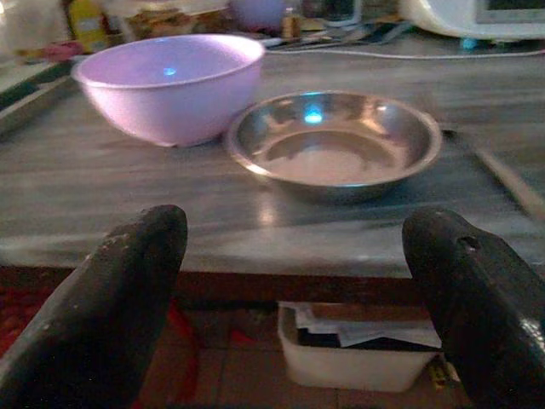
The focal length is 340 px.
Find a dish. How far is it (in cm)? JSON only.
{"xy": [335, 145], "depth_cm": 27.2}
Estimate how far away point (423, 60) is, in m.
0.452
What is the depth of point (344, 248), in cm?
19.4
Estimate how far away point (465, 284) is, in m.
0.071
